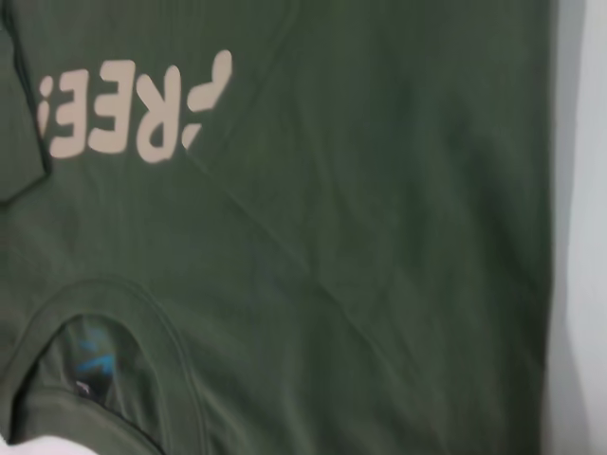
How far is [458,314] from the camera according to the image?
0.686 feet

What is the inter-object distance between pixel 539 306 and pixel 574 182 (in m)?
0.043

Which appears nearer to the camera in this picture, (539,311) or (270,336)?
(539,311)

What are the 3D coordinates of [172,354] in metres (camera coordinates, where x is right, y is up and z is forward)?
(-0.069, -0.063, 0.291)

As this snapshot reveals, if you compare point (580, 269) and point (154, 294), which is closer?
point (580, 269)

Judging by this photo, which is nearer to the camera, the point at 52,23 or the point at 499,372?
the point at 499,372

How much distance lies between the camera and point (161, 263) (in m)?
0.303

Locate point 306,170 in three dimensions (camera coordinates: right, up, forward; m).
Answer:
(-0.001, 0.027, 0.253)

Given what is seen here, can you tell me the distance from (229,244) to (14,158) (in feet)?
0.672

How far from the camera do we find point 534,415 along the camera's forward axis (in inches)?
7.71

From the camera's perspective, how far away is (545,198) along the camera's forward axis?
0.196 metres

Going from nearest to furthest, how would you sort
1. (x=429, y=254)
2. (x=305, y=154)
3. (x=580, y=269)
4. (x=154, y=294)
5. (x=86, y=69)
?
1. (x=580, y=269)
2. (x=429, y=254)
3. (x=305, y=154)
4. (x=154, y=294)
5. (x=86, y=69)

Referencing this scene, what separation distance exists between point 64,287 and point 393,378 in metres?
0.221

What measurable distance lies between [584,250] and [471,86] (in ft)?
0.233

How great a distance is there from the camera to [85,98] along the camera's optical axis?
353 mm

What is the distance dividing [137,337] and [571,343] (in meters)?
0.214

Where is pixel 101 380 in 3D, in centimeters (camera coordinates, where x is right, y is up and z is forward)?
(-11.6, -8.4, 32.2)

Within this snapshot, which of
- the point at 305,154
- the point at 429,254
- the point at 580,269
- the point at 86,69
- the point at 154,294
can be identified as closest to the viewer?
the point at 580,269

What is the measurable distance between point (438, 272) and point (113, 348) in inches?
7.66

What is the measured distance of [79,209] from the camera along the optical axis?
0.347 meters

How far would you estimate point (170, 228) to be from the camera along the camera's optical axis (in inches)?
11.86

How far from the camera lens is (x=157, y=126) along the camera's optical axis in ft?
1.028

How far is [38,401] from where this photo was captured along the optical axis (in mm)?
353
